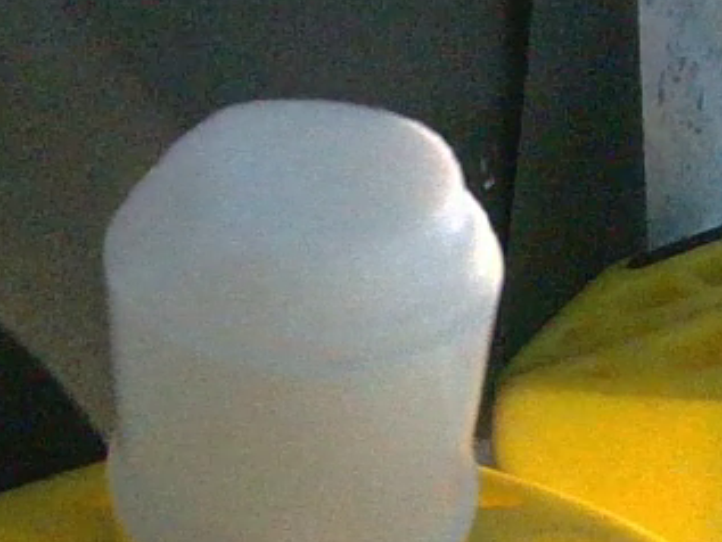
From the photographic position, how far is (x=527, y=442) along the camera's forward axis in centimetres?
13.0

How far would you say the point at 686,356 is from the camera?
0.12 metres

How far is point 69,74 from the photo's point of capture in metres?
0.08

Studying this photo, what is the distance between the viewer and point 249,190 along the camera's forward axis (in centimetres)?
4.7

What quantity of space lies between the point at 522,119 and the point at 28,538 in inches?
3.53

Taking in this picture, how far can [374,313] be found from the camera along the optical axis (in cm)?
4.5

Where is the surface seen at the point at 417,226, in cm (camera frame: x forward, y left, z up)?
(4.7, -0.3, 0.2)

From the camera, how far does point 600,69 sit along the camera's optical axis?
0.14 metres

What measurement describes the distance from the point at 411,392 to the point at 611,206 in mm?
115

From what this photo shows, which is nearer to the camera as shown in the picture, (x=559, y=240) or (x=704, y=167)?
(x=559, y=240)

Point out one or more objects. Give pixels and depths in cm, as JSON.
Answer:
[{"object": "yellow glue stick", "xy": [299, 342], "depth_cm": 4.4}]

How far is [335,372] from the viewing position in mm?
45

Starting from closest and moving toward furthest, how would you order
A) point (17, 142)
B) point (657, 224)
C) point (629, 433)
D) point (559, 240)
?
point (17, 142), point (629, 433), point (559, 240), point (657, 224)

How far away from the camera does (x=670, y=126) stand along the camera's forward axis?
169 mm

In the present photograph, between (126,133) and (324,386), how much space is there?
0.05 m

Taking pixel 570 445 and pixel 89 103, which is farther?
pixel 570 445

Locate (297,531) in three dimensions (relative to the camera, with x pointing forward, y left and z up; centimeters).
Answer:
(5.0, 0.4, -1.4)
